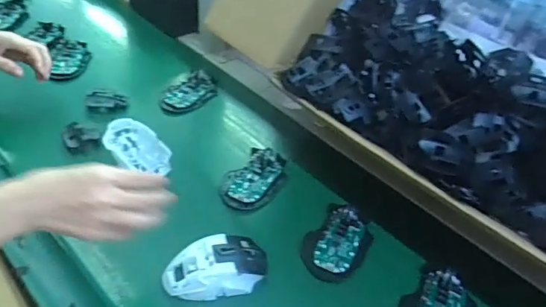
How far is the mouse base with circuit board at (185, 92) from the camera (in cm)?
81.8
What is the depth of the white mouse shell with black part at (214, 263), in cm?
54.6
